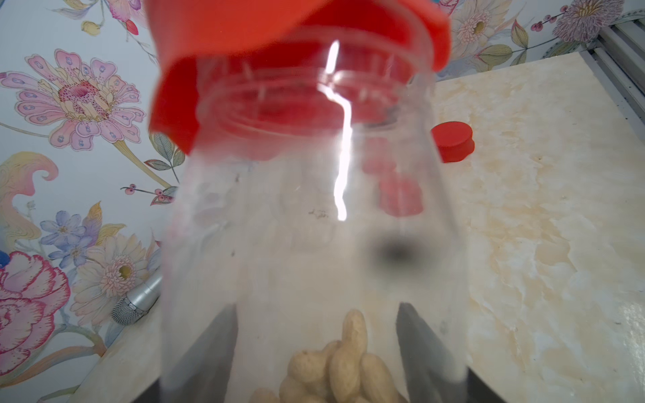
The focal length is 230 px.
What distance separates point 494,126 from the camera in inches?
15.22

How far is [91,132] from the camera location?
366 mm

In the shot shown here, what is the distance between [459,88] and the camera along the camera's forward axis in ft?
1.64

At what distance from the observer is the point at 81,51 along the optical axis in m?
0.36

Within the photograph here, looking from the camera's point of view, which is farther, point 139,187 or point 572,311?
point 139,187

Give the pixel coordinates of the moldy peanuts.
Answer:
(345, 363)

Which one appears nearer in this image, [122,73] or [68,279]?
[68,279]

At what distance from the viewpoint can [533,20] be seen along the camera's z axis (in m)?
0.48

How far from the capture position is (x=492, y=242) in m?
0.27

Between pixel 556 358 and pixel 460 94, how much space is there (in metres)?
0.46

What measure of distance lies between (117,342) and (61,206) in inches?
8.90

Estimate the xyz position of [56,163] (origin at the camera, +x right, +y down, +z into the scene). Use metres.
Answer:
(-0.390, -0.046, 0.334)

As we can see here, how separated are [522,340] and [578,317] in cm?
5.1

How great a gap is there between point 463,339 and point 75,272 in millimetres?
535

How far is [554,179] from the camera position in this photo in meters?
0.29

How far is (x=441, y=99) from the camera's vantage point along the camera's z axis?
497 millimetres

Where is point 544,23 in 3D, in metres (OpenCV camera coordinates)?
(0.472, -0.339, 0.472)

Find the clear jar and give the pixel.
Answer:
(307, 227)

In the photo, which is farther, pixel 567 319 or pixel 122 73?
pixel 122 73
